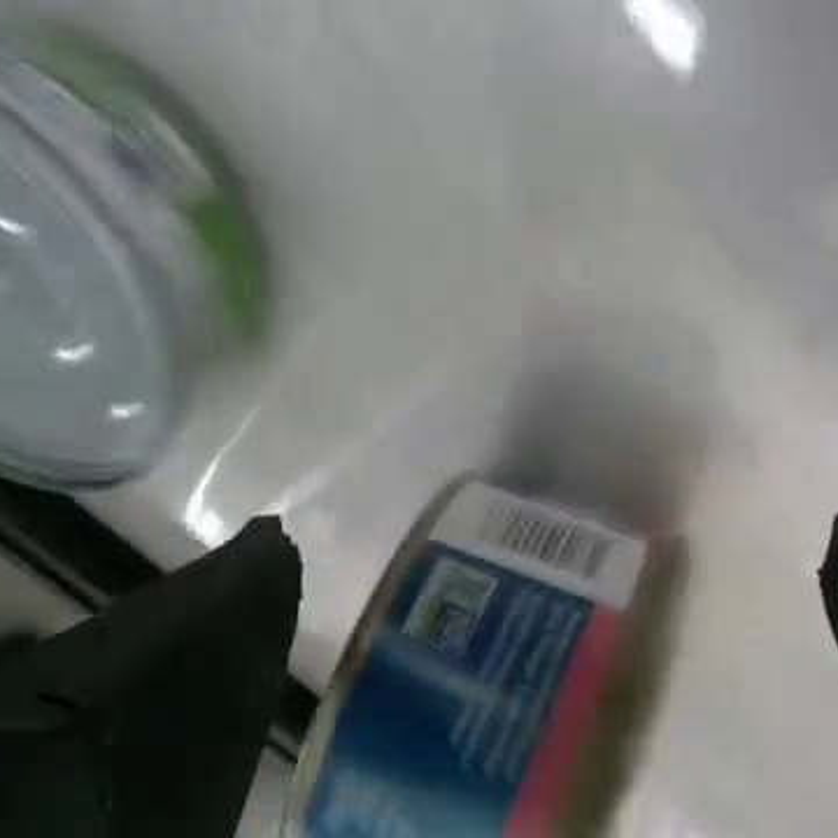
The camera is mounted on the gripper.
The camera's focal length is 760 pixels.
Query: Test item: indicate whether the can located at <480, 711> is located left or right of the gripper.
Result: Left.
